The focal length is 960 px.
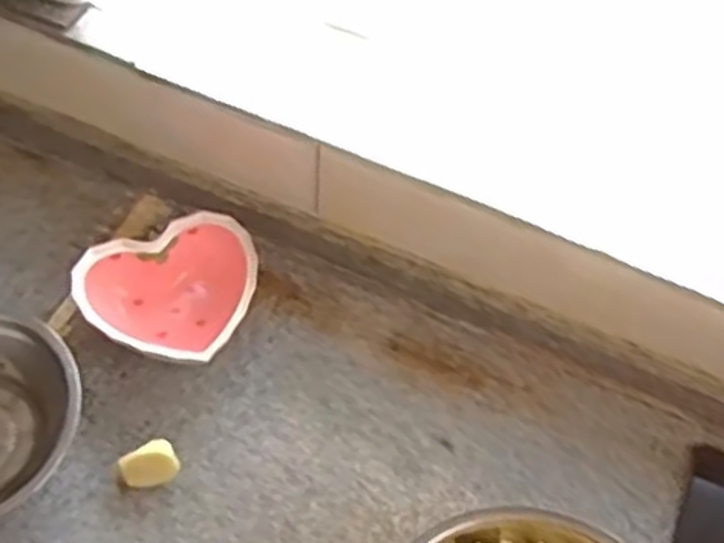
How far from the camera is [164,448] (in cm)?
73.2

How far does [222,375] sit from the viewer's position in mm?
797

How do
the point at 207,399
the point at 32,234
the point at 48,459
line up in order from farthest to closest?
the point at 32,234 → the point at 207,399 → the point at 48,459

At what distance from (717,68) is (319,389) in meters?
0.396

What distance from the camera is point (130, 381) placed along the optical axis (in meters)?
0.788

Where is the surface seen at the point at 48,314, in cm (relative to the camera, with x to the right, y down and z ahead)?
(-27.3, 3.7, 83.6)

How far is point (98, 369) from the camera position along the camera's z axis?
791 millimetres

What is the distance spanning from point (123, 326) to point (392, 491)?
0.263 m

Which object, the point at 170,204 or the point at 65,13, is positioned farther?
the point at 170,204

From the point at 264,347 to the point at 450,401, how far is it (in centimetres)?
16.4

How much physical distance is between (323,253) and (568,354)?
0.228 metres

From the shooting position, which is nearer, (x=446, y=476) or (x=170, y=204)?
(x=446, y=476)

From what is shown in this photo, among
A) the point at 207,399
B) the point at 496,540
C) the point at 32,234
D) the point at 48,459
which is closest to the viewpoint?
the point at 496,540

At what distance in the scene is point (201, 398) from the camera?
2.575 ft

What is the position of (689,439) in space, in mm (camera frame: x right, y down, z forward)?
(266, 137, 772)

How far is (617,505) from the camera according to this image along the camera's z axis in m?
0.743

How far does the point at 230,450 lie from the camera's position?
2.508 ft

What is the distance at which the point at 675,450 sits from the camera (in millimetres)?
763

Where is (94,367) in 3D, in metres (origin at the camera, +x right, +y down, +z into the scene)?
(-0.221, 0.080, 0.791)

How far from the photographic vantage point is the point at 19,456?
751 mm

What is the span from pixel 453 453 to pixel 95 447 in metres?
0.287

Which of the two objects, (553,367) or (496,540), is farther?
(553,367)

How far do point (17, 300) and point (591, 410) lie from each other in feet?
1.634
